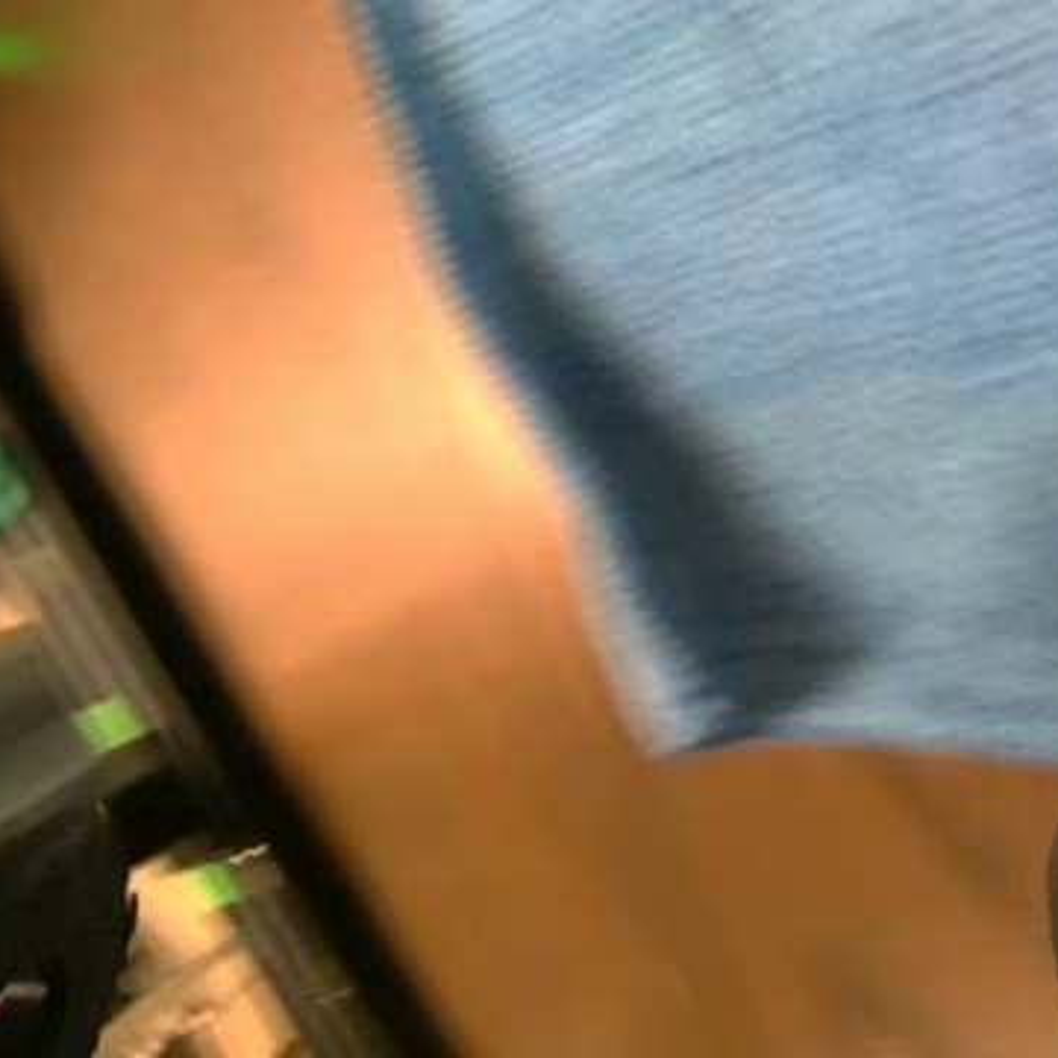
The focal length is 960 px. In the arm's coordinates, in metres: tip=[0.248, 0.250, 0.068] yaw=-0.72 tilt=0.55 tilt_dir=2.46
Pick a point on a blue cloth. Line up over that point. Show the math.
Blue cloth: at (997, 295)
Spot straight below the gripper: (835, 555)
Gap right in the picture: about 0.018 m
Gap up in the picture: about 0.045 m
Picture right, in the arm's axes = (cos(yaw), sin(yaw)) = (cos(-0.72), sin(-0.72)) = (0.752, -0.659)
Picture up, in the arm's axes = (-sin(yaw), cos(yaw)) = (0.659, 0.752)
Move = gap right * picture right + gap up * picture up = 0.018 * (0.752, -0.659) + 0.045 * (0.659, 0.752) = (0.043, 0.022) m
New position = tip + move = (0.248, 0.250) + (0.043, 0.022) = (0.291, 0.272) m
Length of the move = sqrt(0.043^2 + 0.022^2) = 0.048 m
Already lined up (within 0.02 m)? 0.048 >= 0.02, so no
